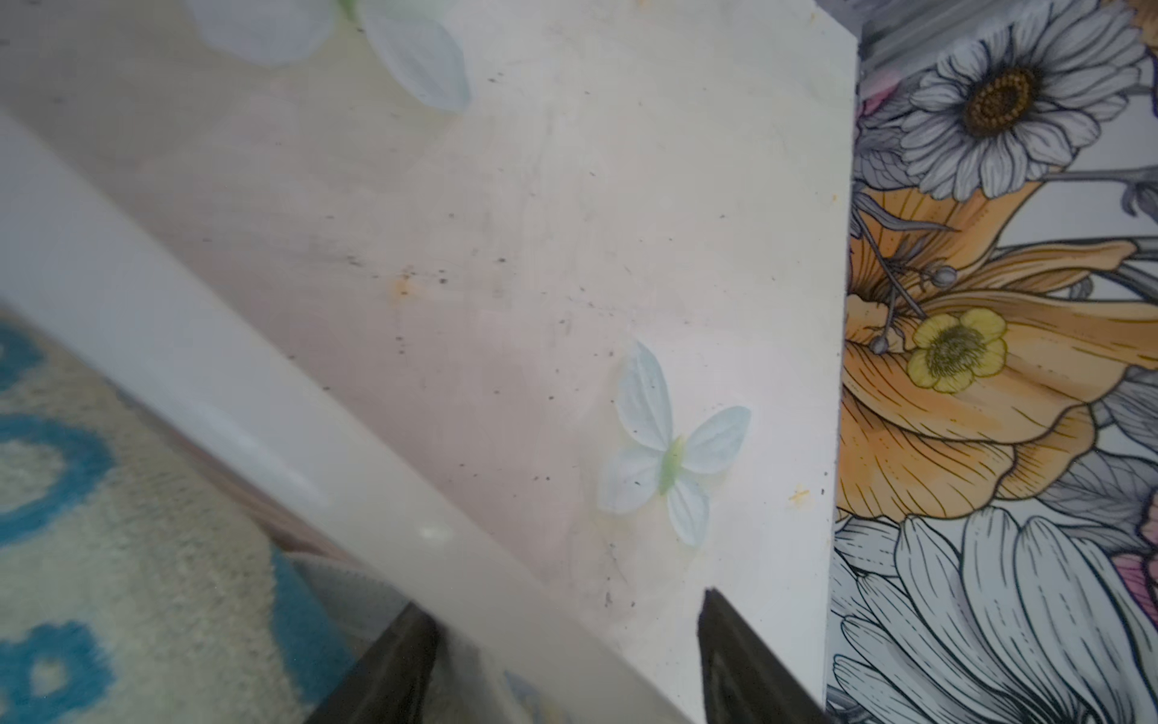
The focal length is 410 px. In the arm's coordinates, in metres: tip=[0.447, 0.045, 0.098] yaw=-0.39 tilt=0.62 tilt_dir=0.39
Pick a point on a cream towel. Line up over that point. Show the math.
Cream towel: at (125, 502)
Spot straight below the gripper: (469, 501)
Gap right in the image: about -0.081 m
Gap up in the image: about 0.029 m
Image right, in the arm's axes = (cos(yaw), sin(yaw)) = (cos(-0.39), sin(-0.39)) = (0.925, -0.380)
Image up, in the arm's axes = (-sin(yaw), cos(yaw)) = (0.380, 0.925)
Move = gap right * image right + gap up * image up = -0.081 * (0.925, -0.380) + 0.029 * (0.380, 0.925) = (-0.064, 0.058) m
New position = tip + move = (0.447, 0.045) + (-0.064, 0.058) = (0.383, 0.103) m
Distance to move = sqrt((-0.064)^2 + 0.058^2) = 0.086 m
Lined up to begin with (within 0.02 m)? 0.086 >= 0.02, so no
